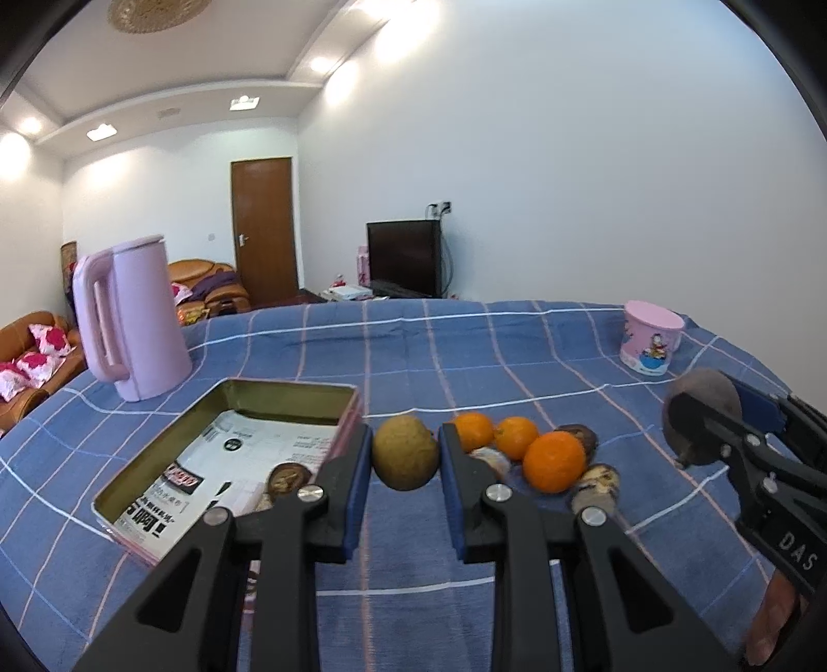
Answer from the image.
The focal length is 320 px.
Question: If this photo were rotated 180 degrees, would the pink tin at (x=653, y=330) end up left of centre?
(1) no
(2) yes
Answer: 2

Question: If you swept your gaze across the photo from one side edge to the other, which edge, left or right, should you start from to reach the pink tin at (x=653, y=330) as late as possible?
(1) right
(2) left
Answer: 2

